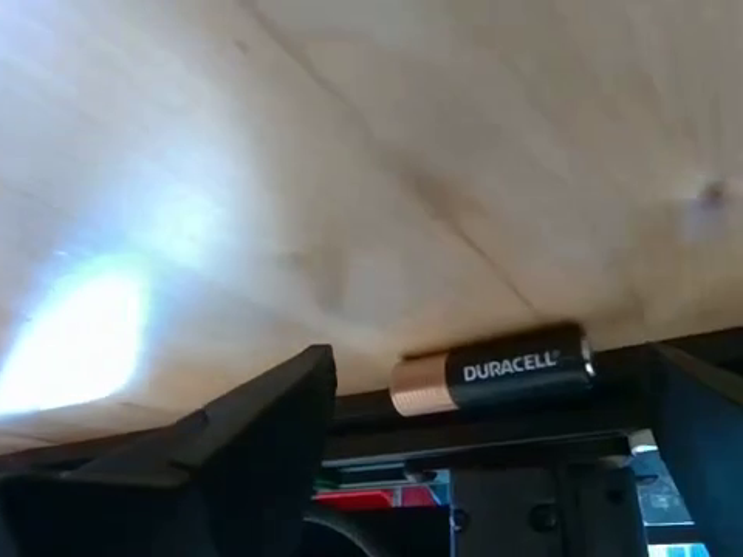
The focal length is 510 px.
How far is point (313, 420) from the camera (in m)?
0.087
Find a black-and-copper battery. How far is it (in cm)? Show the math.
Location: (493, 372)
Edge pixels: (389, 385), (590, 354)
Span in pixels = sqrt((590 - 389)^2 + (385 - 354)^2) = 203 px
True span ≈ 5.1 cm
Distance from the camera = focal length * true span / span in pixels = 510 * 5.1 / 203 = 12.8 cm
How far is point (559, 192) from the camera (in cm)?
7.1
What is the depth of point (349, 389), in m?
0.154
